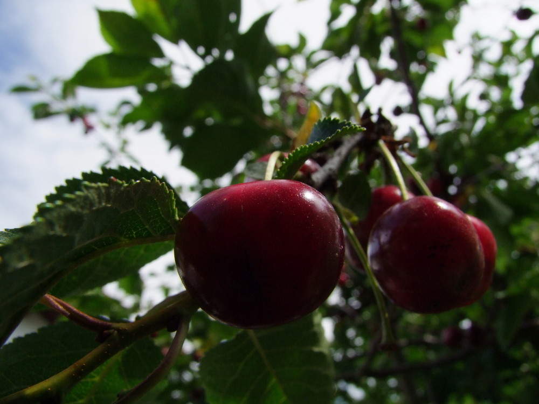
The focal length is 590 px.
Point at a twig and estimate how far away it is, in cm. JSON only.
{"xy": [75, 314], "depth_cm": 7.3}
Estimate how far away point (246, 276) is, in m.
0.070
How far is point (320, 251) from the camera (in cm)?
7.2
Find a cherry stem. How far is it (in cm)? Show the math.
Pixel: (376, 287)
Edges: (337, 205), (393, 349)
Size in the image = √((393 − 337)² + (349 − 205)²) = 155 px
Real size ≈ 2.4 cm
Depth = focal length × real size / size in the image = 590 × 2.4 / 155 = 9.1 cm
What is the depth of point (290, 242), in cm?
7.1
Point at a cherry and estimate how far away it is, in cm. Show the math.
Pixel: (260, 252)
Edges: (177, 265), (342, 239)
Size in the image = √((342 − 177)² + (265 − 239)²) = 167 px
Real size ≈ 2.0 cm
Depth = focal length × real size / size in the image = 590 × 2.0 / 167 = 7.1 cm
